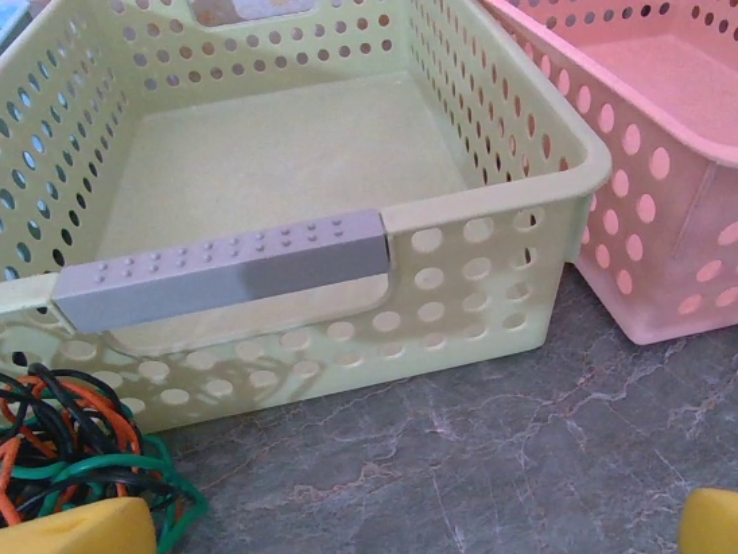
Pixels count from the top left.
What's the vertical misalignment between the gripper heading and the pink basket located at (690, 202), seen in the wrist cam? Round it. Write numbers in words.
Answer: Up four centimetres
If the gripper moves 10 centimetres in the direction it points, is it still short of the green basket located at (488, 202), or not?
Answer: No
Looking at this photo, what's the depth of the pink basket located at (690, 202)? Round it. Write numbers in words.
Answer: Fourteen centimetres
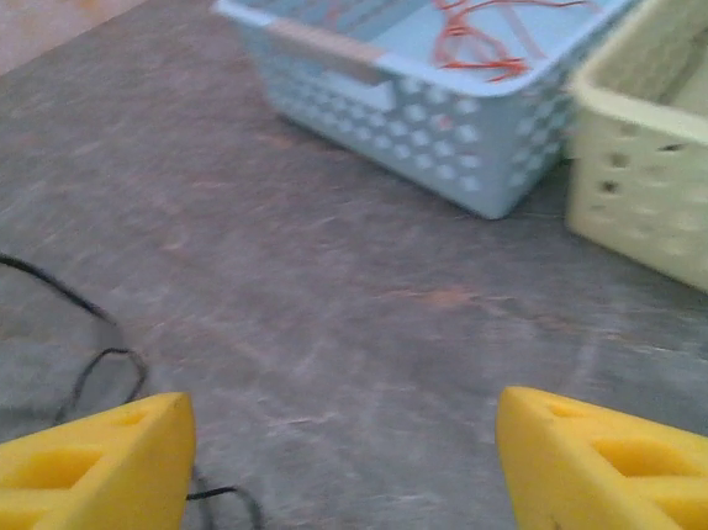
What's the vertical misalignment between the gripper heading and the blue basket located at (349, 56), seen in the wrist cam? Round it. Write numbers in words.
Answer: Up five centimetres
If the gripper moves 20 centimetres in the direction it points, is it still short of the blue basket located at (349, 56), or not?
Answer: No
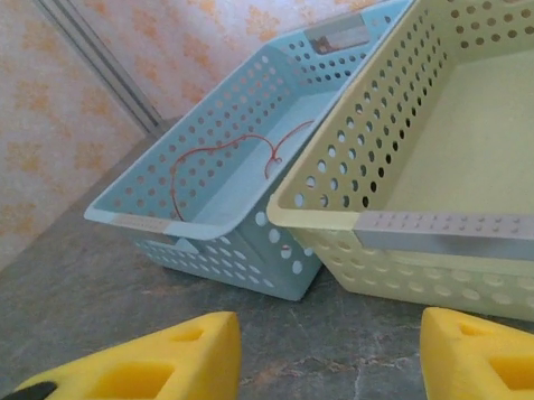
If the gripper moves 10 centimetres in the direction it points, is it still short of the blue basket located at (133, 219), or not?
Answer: Yes
